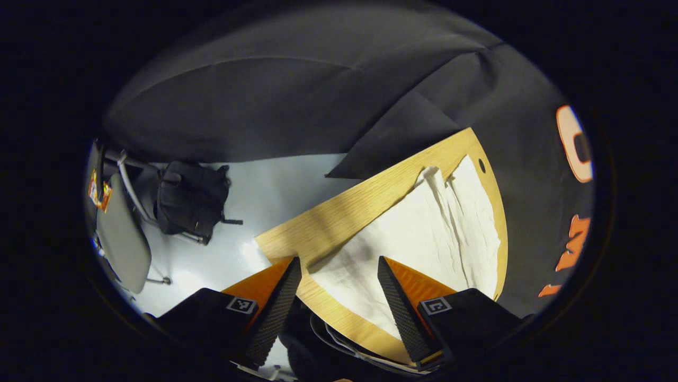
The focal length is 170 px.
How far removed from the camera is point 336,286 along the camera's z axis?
0.486 ft

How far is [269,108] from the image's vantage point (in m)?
0.443

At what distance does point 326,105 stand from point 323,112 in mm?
43

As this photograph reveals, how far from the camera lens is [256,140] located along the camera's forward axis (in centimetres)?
63.3

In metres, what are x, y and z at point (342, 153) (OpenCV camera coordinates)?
(0.035, -0.295, 1.057)

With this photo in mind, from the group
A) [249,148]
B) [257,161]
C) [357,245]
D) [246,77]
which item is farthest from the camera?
[257,161]

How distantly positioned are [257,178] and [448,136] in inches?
38.39

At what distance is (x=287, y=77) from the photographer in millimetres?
328

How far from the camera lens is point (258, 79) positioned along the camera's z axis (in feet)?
0.993

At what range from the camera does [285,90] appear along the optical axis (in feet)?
1.249

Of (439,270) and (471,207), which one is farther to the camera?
(471,207)

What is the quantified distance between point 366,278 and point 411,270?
0.217ft

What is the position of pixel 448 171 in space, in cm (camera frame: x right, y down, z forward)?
(22.8, -5.3, 29.1)

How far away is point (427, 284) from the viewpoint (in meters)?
0.088

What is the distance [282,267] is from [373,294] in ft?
0.367

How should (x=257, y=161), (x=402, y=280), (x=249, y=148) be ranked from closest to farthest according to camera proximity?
(x=402, y=280) → (x=249, y=148) → (x=257, y=161)

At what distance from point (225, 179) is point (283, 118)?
532 mm

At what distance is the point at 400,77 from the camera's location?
39.2 cm

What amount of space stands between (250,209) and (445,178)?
86.7 centimetres

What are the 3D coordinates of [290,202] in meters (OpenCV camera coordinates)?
(-0.257, 0.055, 0.902)

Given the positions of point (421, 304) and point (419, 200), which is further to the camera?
point (419, 200)

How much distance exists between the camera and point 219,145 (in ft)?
1.840

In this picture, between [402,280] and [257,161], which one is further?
[257,161]
